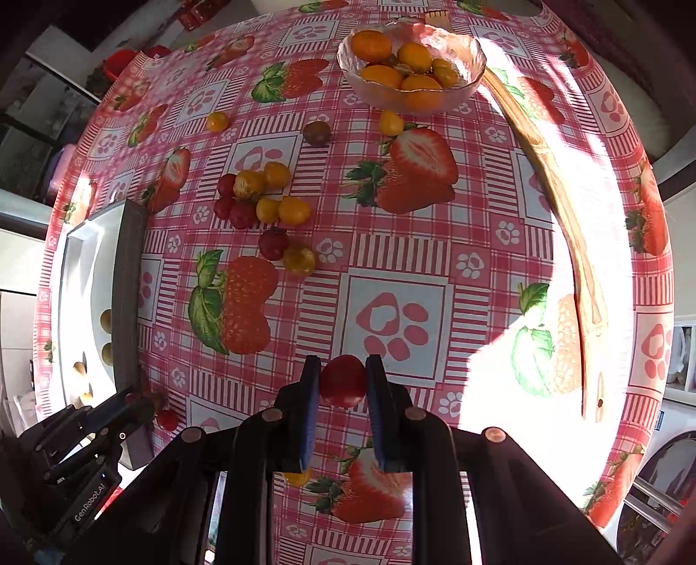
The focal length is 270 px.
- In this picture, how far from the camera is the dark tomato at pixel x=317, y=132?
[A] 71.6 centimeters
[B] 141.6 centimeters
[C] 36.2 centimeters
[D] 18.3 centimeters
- D
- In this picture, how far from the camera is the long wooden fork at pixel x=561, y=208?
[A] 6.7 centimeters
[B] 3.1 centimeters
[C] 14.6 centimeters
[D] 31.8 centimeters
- C
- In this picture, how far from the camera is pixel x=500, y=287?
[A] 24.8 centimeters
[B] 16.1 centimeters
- B
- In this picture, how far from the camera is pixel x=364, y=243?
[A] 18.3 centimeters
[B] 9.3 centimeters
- A
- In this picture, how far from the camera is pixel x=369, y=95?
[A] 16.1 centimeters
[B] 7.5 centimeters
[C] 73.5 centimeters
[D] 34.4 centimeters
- A
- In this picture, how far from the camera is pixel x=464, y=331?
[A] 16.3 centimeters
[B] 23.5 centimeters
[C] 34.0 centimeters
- A
